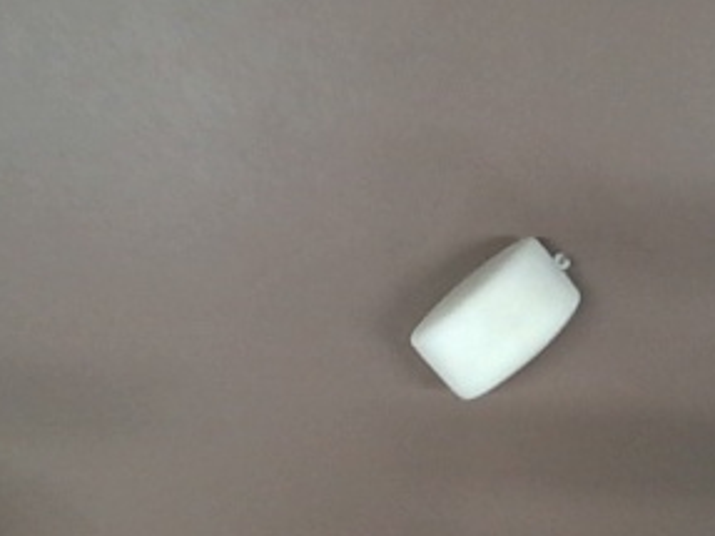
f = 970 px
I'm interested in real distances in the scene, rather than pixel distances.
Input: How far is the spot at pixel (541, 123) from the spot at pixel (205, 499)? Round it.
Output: 21 cm
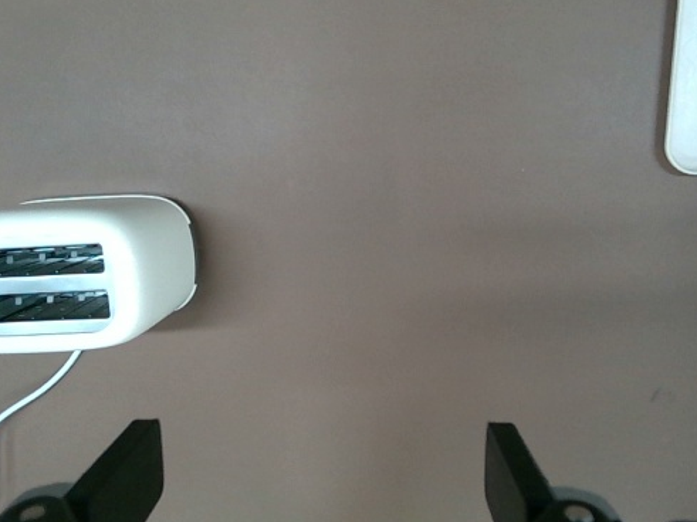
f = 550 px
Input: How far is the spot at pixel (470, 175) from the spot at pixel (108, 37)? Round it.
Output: 43 cm
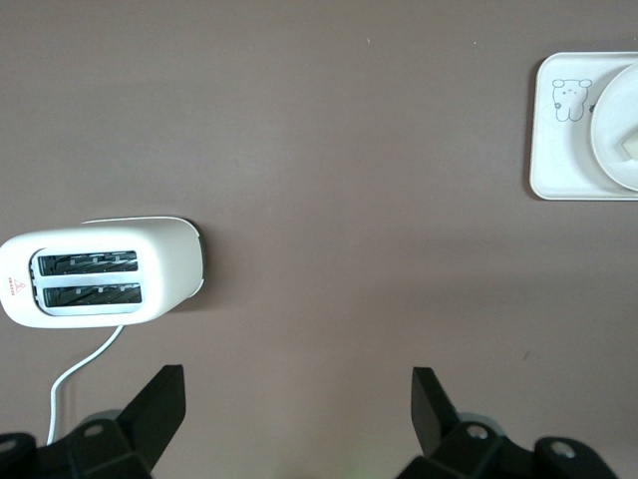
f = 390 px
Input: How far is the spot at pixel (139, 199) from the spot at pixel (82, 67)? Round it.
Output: 22 cm
